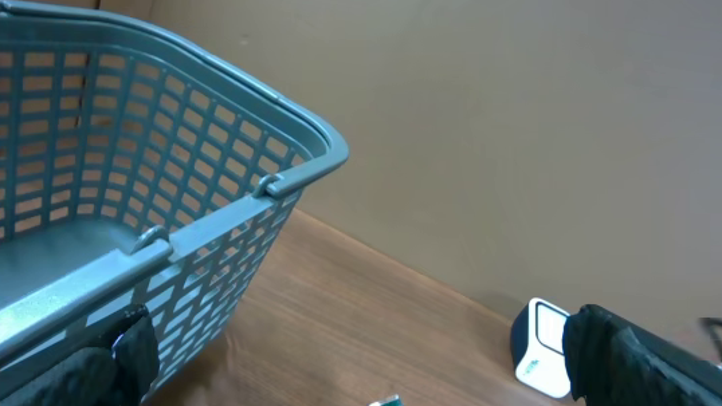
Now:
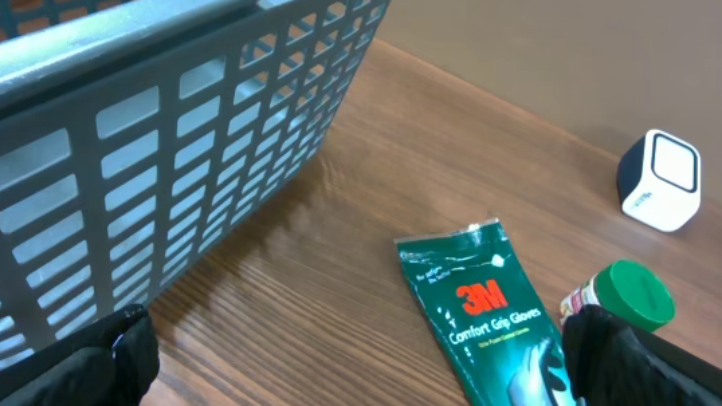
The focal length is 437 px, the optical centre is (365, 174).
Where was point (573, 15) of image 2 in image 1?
[461, 198]
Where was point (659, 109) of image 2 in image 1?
[539, 278]
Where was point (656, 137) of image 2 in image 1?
[538, 305]
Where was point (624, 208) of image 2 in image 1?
[518, 375]
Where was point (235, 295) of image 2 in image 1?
out of view
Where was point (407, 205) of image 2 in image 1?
[310, 383]
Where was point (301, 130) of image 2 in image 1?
[205, 319]
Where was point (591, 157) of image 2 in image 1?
[487, 322]
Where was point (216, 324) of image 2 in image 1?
out of view
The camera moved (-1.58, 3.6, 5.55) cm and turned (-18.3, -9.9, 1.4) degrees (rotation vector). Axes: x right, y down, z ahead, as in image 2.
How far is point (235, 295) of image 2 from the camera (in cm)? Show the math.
Match in image 1: out of view, so can't triangulate
Estimated depth ≈ 36.8 cm
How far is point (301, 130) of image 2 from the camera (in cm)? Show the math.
Match in image 1: (205, 319)
Lens distortion: small
Without the rotation = (205, 319) rotated by (18.3, 9.9, -1.4) degrees = (294, 174)
Disparity in y = 174 - 130 = 44 px
Pixels from centre = 174 - 174 = 0 px
Depth = (focal length × move down - pixels from centre × move ahead) / disparity = (437 × 3.6 - 0 × 5.55) / 44 = (1573.2 - 0) / 44 = 1573.2 / 44 = 35.8 cm
